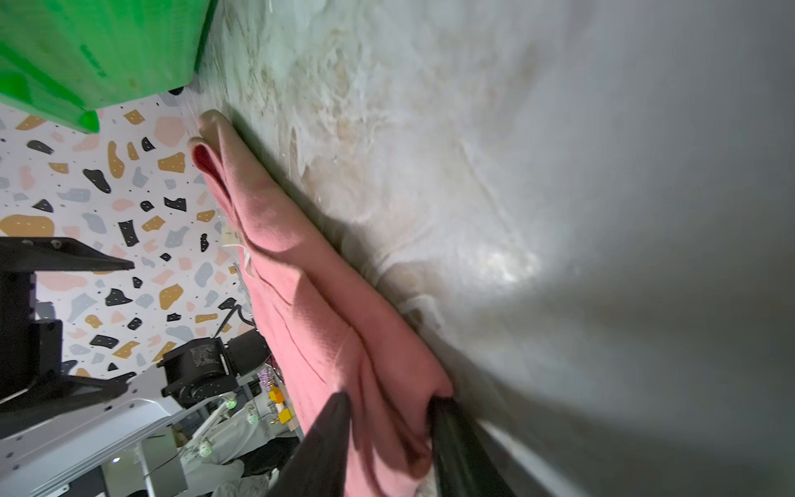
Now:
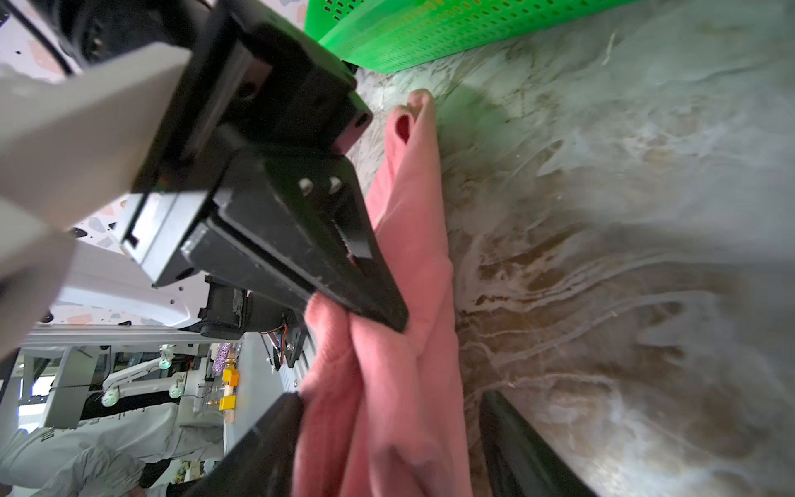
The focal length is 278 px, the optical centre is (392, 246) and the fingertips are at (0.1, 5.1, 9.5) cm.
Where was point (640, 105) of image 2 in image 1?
[309, 61]
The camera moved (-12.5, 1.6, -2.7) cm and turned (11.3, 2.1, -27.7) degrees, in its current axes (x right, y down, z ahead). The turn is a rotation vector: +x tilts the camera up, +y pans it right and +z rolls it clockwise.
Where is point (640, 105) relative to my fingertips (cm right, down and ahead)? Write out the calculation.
Match in image 1: (309, 61)
Lens distortion: small
Corrected for the turn = (309, 61) rotated by (-11.3, -2.1, 27.7) degrees = (382, 112)
Shift in x = 382 - 640 = -258 px
Pixels from centre = 382 - 392 = -10 px
Depth = (focal length · move right - pixels from centre · move ahead) / shift = (278 · (-12.5) - (-10) · (-2.7)) / (-258) = (-3475 - 27) / (-258) = -3502 / (-258) = 13.6 cm
Right of the camera ≈ 12.2 cm
Down from the camera ≈ -6.5 cm
From the fingertips = (right, down, depth) - fingertips = (12.2, -6.5, 13.6) - (0.1, 5.1, 9.5) = (12.1, -11.6, 4.1) cm
Between the fingers? no
